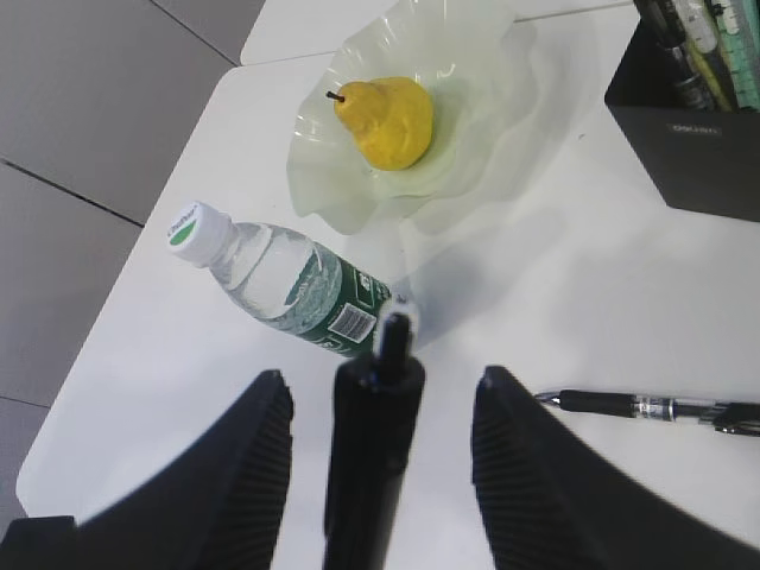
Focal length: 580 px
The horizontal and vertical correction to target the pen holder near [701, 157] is 0.149m right and 0.007m up.
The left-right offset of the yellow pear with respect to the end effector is 0.014m right.
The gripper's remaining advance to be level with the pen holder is 0.157m.
